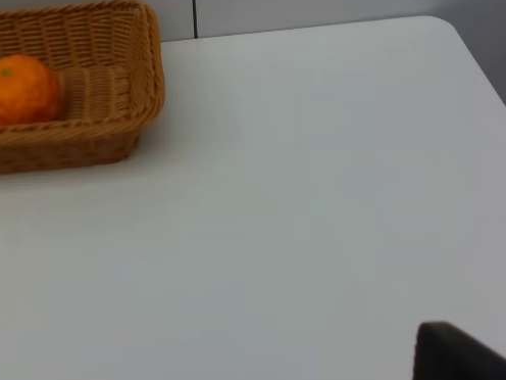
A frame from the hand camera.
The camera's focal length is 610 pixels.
Prompt: How far apart sideways are the gripper tips and the tan basket at (7, 149), and in what direction? Give it in inches. Roughly is fine. Format: JSON Count left as positive.
Response: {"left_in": 5}

Prompt: find the forward offset of the tan basket at (7, 149) from the fingertips along the gripper's axis
Give it in inches. Roughly is fine. Format: JSON
Response: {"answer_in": 15}

